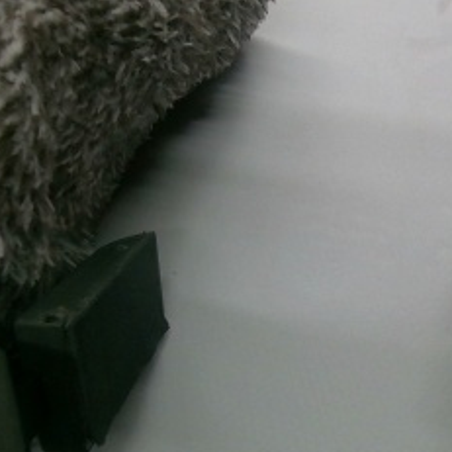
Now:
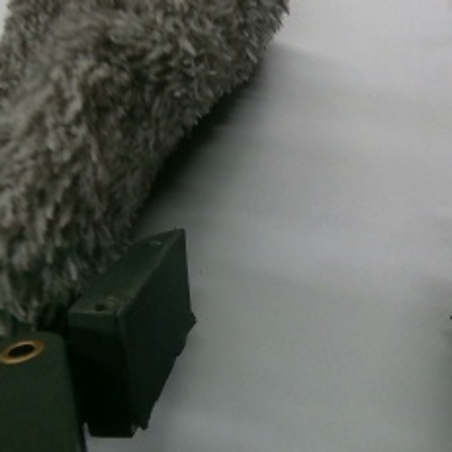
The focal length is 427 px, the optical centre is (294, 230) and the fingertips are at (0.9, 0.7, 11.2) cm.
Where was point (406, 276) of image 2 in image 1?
[402, 279]
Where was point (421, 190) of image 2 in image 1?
[416, 189]
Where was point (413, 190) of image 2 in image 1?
[408, 189]
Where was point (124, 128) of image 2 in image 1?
[79, 89]
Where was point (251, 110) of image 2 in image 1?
[231, 105]
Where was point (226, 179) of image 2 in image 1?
[203, 176]
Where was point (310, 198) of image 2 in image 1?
[296, 197]
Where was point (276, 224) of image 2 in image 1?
[260, 223]
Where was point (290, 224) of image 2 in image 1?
[275, 223]
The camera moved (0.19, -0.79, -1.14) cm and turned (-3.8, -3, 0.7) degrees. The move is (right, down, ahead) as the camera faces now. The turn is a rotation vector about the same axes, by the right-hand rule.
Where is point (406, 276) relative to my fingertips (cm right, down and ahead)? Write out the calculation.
In image 1: (402, 279)
Lens distortion: small
With the camera's turn undone = (402, 279) rotated by (3.8, 3, -0.7) degrees = (426, 250)
Disparity in y = 250 - 276 = -26 px
Pixels from centre = 250 - 230 = 20 px
Depth = (focal length * move down - pixels from centre * move ahead) / disparity = (427 * (-0.79) - 20 * (-1.14)) / (-26) = (-337.33 - (-22.8)) / (-26) = -314.53 / (-26) = 12.1 cm
Right of the camera = (x - centre x) * depth / focal length = (406 - 294) * 12.1 / 427 = 3.2 cm
Down from the camera = (y - centre y) * depth / focal length = (276 - 230) * 12.1 / 427 = 1.3 cm
From the fingertips = (right, down, depth) - fingertips = (3.2, 1.3, 12.1) - (0.9, 0.7, 11.2) = (2.3, 0.6, 0.9) cm
Between the fingers? maybe
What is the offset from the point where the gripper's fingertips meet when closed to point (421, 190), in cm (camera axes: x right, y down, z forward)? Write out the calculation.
In image 1: (416, 189)
Lens distortion: small
With the camera's turn undone = (416, 189) rotated by (3.8, 3, -0.7) degrees = (441, 158)
Disparity in y = 158 - 190 = -32 px
Pixels from centre = 158 - 230 = -72 px
Depth = (focal length * move down - pixels from centre * move ahead) / disparity = (427 * (-0.79) - (-72) * (-1.14)) / (-32) = (-337.33 - 82.08) / (-32) = -419.41 / (-32) = 13.1 cm
Right of the camera = (x - centre x) * depth / focal length = (421 - 294) * 13.1 / 427 = 3.9 cm
Down from the camera = (y - centre y) * depth / focal length = (190 - 230) * 13.1 / 427 = -1.2 cm
From the fingertips = (right, down, depth) - fingertips = (3.9, -1.2, 13.1) - (0.9, 0.7, 11.2) = (3.0, -1.9, 1.9) cm
Between the fingers? no
